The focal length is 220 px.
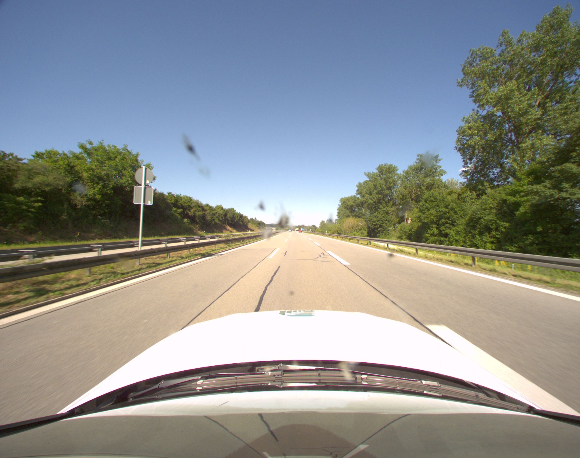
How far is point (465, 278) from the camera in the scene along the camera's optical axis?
6.57 metres

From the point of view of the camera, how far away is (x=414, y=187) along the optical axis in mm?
75174

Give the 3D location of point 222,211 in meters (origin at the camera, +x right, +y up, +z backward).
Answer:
(-24.56, 5.50, -74.85)

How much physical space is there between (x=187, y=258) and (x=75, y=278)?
4.95 metres

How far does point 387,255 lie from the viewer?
12711 millimetres

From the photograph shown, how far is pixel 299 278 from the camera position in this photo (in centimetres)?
679

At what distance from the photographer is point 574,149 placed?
17280mm

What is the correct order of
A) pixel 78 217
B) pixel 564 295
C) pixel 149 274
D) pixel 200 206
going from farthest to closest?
pixel 200 206, pixel 78 217, pixel 149 274, pixel 564 295

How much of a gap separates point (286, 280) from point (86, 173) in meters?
34.1

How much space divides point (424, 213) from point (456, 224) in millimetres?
7727

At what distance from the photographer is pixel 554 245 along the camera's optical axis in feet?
62.6

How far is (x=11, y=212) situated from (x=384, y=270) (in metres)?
31.5

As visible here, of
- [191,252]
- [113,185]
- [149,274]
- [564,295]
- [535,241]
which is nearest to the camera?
[564,295]

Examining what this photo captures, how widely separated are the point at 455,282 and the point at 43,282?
10905 millimetres

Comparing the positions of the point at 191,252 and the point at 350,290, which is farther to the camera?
the point at 191,252

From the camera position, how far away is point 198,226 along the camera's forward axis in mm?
57575

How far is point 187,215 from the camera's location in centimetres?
5544

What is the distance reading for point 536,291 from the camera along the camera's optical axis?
5149 millimetres

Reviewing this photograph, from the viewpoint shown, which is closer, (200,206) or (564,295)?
(564,295)

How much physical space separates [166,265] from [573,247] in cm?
2917

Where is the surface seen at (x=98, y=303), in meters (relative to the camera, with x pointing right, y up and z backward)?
(-4.17, -1.60, -4.64)

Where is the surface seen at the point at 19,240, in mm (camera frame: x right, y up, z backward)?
(-24362, -1142, -19250)

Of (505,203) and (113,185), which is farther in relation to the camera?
(113,185)
